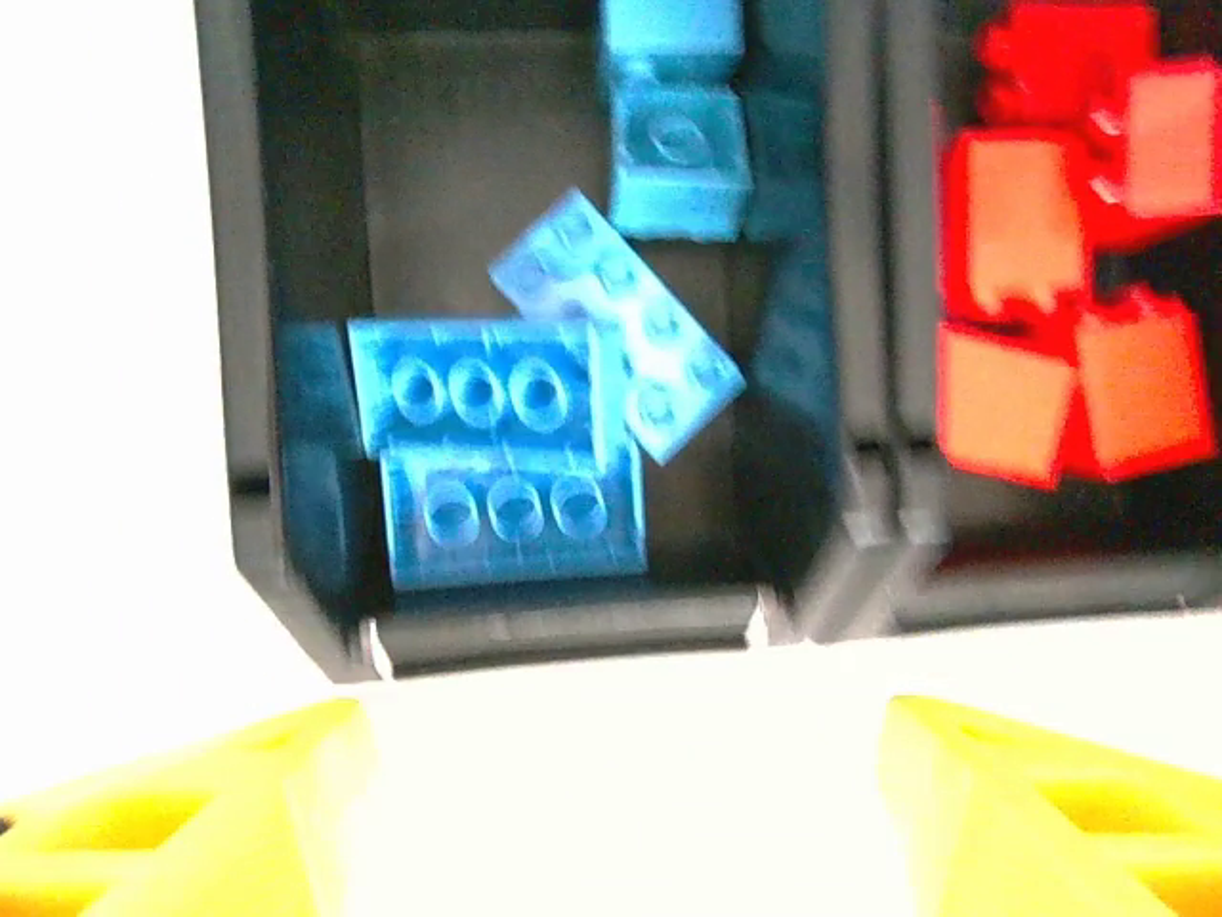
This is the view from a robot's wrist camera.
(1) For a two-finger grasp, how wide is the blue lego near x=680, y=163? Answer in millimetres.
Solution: roughly 33 mm
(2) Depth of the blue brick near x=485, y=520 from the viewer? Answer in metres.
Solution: roughly 0.188 m
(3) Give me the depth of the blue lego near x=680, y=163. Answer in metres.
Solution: roughly 0.182 m
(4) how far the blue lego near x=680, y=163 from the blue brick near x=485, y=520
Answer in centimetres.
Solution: roughly 10.0 cm
